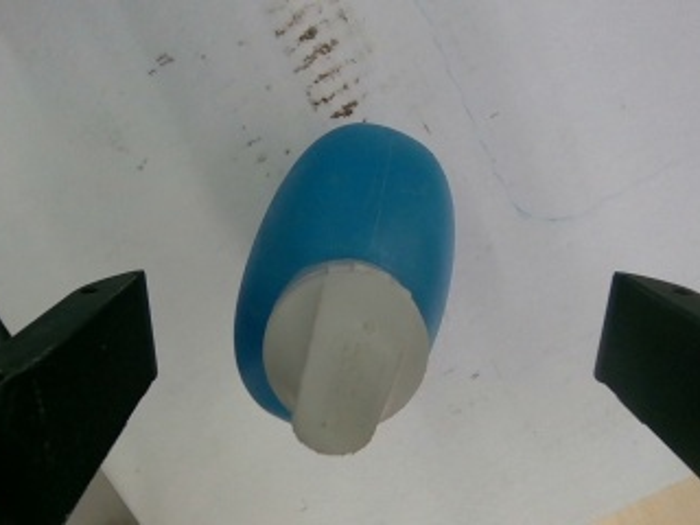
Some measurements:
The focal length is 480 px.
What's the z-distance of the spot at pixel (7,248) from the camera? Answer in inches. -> 10.4 in.
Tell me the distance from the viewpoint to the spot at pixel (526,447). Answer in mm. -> 308 mm.
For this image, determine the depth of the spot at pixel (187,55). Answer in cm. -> 25.6 cm.
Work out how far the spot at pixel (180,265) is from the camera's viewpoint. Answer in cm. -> 27.4 cm.
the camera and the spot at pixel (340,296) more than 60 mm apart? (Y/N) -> Y.
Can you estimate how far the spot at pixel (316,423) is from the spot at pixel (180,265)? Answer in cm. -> 21.5 cm.
